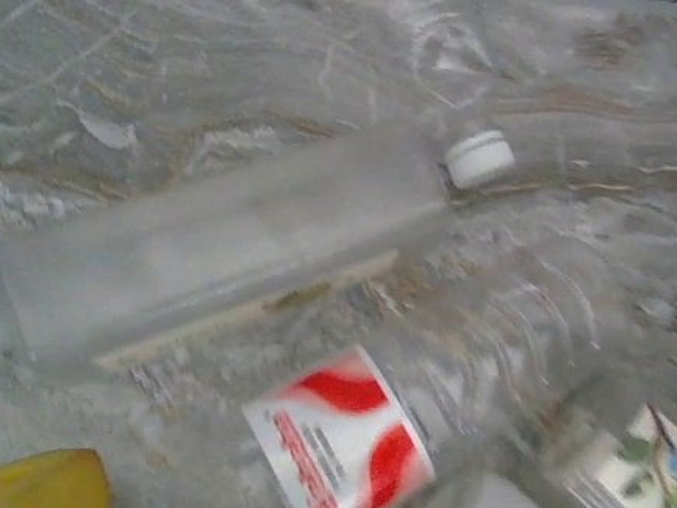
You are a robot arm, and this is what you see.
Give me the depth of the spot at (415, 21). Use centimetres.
Roughly 31.2cm from the viewpoint.
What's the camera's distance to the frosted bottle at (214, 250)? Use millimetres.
Close to 237mm.
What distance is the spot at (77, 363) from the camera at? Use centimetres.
Depth: 23.0cm.
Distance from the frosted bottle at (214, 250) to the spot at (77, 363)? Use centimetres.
Best guess: 6.3cm.
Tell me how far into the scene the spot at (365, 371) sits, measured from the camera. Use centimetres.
It's about 22.3cm away.
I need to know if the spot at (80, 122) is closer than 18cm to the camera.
No
